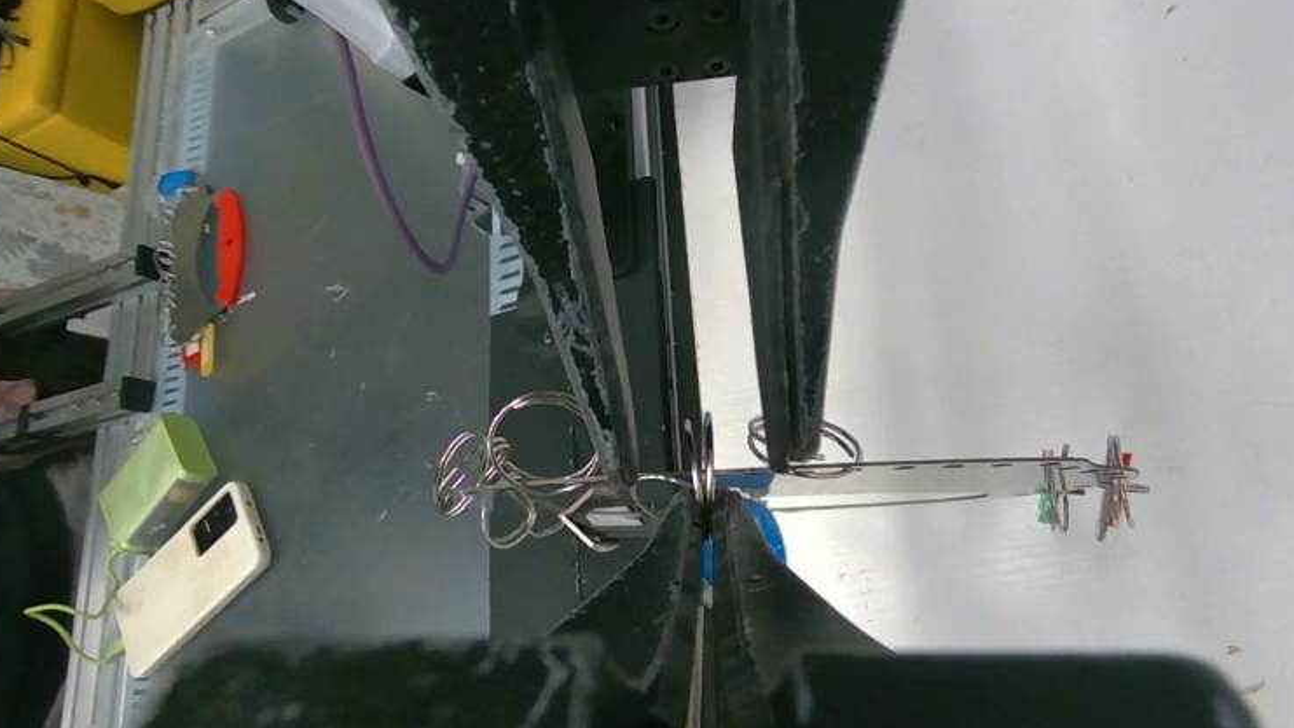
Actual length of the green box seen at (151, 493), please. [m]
0.112 m
